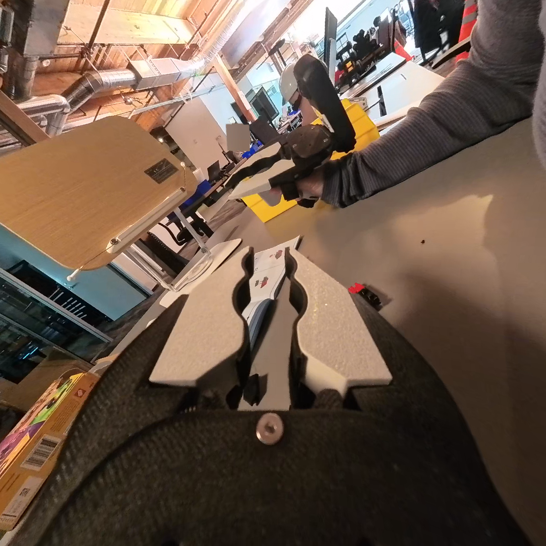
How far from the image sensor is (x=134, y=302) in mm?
4099

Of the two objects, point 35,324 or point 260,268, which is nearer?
point 260,268

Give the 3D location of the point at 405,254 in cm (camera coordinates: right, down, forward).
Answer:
(12.2, -1.7, 21.2)

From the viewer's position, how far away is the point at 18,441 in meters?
0.296

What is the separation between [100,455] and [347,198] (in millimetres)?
361

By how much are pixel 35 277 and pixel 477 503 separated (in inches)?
207.40

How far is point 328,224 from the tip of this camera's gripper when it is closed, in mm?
221

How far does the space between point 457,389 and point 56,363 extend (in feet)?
9.727

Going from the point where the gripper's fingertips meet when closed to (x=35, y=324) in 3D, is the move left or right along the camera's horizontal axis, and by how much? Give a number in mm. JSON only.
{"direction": "left", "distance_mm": 4107}

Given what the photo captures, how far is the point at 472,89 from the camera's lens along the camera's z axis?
242mm

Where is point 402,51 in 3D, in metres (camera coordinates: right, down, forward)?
(2.165, -3.719, 3.838)

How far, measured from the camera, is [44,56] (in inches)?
88.95

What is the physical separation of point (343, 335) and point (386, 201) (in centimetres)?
27.7

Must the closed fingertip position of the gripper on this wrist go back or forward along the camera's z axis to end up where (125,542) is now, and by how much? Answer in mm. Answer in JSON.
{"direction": "back", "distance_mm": 116}

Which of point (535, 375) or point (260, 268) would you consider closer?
point (535, 375)

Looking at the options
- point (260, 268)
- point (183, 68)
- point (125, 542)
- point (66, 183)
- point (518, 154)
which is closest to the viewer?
point (125, 542)

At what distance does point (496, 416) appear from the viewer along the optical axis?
0.105m

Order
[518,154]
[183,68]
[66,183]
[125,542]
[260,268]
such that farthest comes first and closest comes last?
1. [183,68]
2. [66,183]
3. [260,268]
4. [518,154]
5. [125,542]

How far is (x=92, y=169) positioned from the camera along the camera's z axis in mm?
456

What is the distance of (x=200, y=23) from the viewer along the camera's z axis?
15.493 ft

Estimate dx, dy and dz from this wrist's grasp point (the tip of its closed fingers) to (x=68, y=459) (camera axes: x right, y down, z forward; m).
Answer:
(-0.043, 0.055, -0.104)

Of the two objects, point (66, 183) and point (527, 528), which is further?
point (66, 183)

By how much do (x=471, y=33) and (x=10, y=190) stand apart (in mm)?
666

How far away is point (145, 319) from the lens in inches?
21.49

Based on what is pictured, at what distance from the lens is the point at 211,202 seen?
2520mm

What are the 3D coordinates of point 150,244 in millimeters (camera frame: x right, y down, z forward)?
(-1482, -339, 2773)

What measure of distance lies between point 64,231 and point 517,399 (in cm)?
57.5
